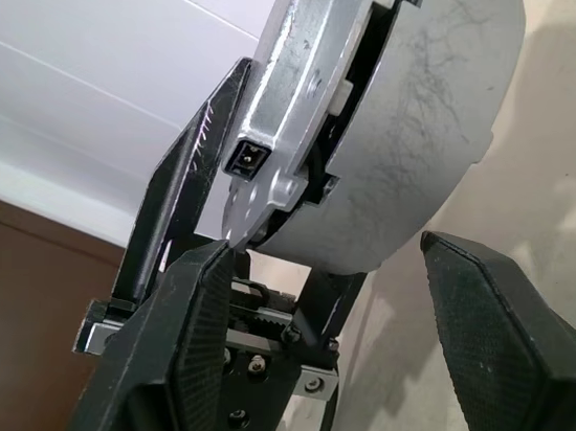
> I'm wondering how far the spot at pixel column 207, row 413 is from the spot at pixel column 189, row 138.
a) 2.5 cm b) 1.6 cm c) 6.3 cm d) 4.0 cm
c)
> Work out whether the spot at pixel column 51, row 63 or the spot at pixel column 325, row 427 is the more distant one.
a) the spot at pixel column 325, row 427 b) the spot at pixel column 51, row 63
b)
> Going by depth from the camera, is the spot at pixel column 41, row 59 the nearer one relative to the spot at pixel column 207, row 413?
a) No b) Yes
a)
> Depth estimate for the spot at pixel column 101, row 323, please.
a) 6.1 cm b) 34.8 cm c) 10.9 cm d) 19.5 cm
c)
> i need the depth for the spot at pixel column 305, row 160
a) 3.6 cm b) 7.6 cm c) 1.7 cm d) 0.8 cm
b)
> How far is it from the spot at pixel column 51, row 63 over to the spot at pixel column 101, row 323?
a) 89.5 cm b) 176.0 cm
a)
